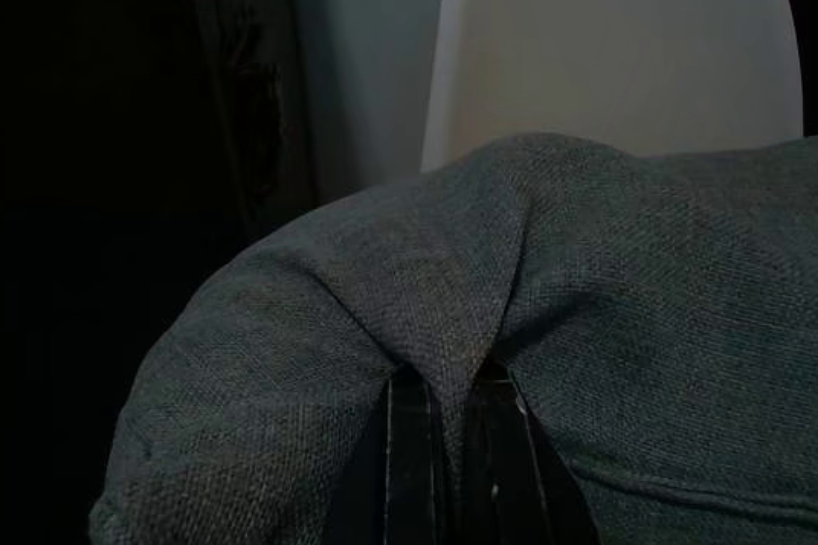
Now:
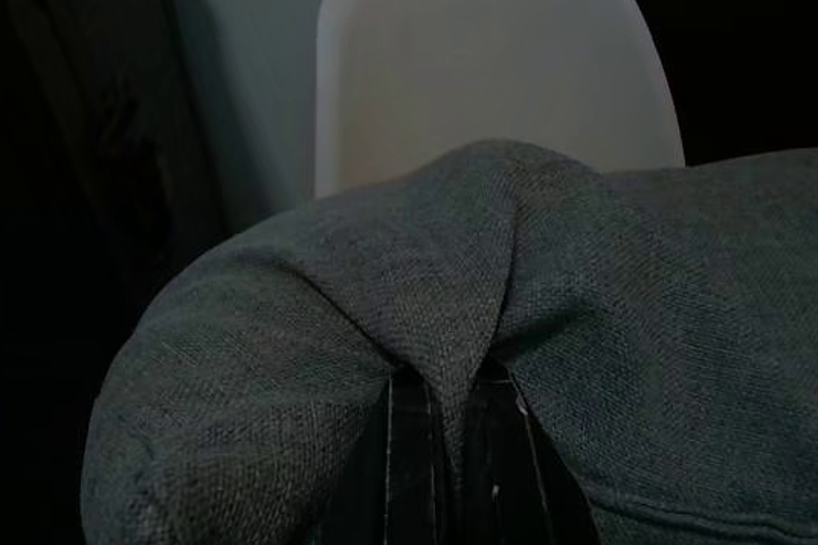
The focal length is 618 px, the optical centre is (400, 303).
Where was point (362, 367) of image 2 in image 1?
moved
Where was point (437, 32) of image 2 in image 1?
out of view
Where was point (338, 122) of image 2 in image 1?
[459, 64]
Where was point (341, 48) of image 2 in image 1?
out of view
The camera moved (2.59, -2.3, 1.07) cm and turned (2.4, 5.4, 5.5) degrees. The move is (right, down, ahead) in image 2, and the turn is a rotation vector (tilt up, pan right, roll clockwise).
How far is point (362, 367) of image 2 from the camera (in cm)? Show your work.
Match in image 1: it moved, so can't triangulate
Estimated depth: about 10.5 cm
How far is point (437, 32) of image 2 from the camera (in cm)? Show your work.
Match in image 1: out of view, so can't triangulate
Estimated depth: about 43.1 cm
